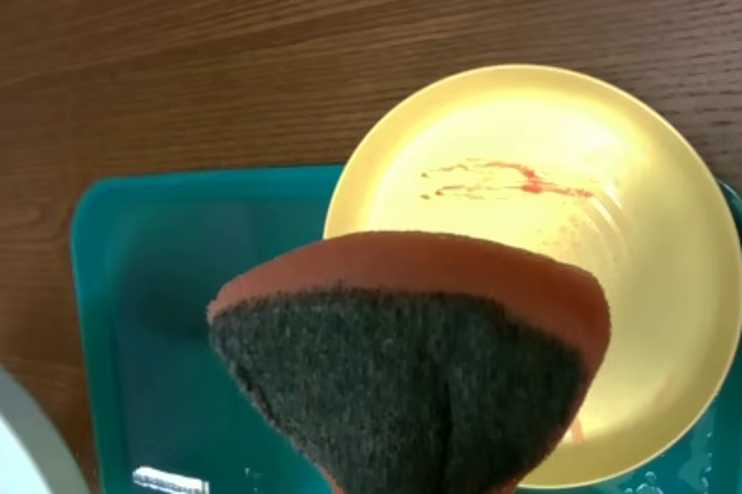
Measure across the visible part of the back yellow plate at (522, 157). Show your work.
Real span ≈ 17.5 cm
Edges: (426, 88), (692, 421)
Span in the image = sqrt((692 - 426)^2 + (421 - 88)^2) = 426 px
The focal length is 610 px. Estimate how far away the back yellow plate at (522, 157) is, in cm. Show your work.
Distance = focal length * real span / span in the image = 610 * 17.5 / 426 = 25.1 cm
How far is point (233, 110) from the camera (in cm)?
35.0
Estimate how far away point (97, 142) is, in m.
0.405
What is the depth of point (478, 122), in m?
0.257
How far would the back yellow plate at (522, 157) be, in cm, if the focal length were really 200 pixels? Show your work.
Distance = focal length * real span / span in the image = 200 * 17.5 / 426 = 8.2 cm
